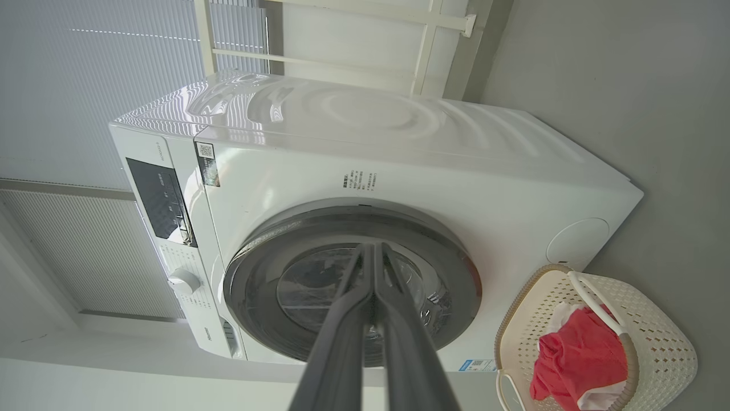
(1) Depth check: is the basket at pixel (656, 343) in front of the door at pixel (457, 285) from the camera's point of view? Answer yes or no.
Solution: yes
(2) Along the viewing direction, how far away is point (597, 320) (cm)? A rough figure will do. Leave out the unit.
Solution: 42
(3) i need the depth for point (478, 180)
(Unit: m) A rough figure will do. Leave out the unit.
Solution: 0.41
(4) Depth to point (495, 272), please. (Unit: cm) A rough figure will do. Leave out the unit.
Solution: 51
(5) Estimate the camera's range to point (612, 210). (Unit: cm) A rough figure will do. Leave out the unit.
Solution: 44
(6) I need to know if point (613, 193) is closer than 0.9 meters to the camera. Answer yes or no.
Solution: yes
